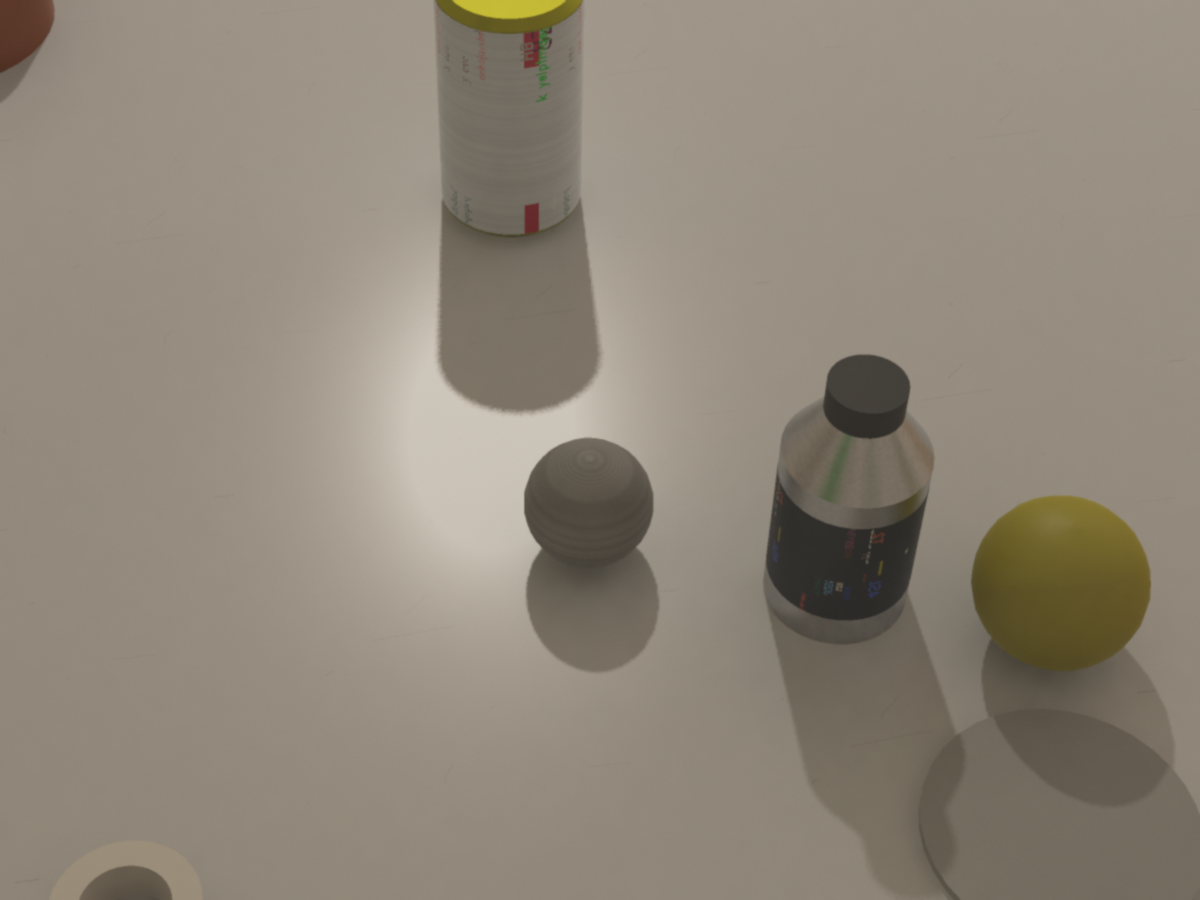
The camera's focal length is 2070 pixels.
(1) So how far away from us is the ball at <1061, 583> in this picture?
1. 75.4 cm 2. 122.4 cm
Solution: 1. 75.4 cm
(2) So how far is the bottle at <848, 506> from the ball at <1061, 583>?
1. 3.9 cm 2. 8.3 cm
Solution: 2. 8.3 cm
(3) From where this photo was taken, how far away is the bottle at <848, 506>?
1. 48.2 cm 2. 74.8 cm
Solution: 2. 74.8 cm
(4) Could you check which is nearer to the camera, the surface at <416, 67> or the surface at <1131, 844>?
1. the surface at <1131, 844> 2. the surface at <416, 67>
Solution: 1. the surface at <1131, 844>
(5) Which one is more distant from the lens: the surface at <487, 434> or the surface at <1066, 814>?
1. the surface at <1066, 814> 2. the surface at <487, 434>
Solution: 2. the surface at <487, 434>
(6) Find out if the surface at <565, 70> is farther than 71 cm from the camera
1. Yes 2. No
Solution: 1. Yes
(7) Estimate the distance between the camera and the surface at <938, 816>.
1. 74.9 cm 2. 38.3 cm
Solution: 1. 74.9 cm
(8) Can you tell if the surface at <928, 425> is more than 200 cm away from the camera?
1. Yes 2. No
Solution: 2. No
